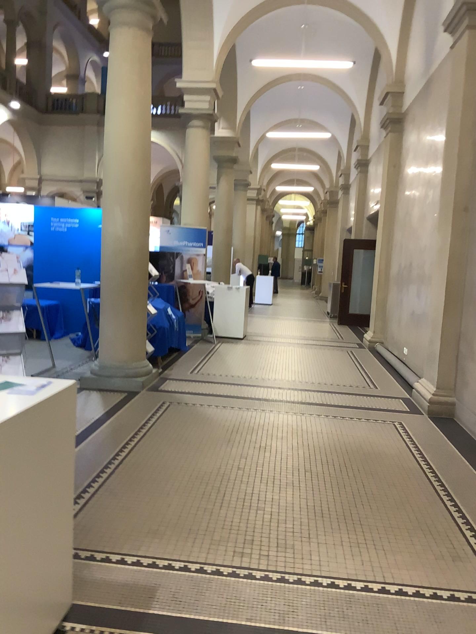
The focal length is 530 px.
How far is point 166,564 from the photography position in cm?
258

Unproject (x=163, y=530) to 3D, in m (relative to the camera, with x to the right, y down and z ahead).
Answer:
(-0.40, 1.21, 2.91)

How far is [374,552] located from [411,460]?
144cm

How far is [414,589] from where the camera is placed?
2504 mm

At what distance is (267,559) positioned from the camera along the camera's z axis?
269cm

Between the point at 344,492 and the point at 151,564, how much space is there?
1.46m

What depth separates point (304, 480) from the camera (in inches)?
145

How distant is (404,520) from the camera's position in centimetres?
317

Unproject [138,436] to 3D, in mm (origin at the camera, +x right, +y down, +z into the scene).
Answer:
(-810, 1040, 4367)

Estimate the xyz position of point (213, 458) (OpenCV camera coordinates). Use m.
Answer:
(-0.18, 1.12, 4.01)

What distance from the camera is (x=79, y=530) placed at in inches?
111

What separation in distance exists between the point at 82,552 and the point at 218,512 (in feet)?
2.77

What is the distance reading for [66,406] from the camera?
2021 mm

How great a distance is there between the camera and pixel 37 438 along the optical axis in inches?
71.9

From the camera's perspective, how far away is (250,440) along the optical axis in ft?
14.5
